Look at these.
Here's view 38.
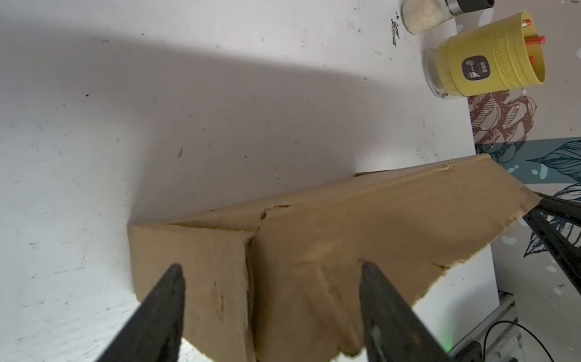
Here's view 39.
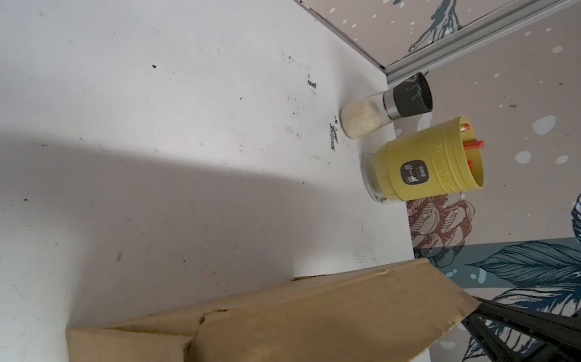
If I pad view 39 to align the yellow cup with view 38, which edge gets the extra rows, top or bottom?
bottom
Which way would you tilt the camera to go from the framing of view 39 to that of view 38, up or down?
down
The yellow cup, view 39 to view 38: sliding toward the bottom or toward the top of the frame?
toward the top
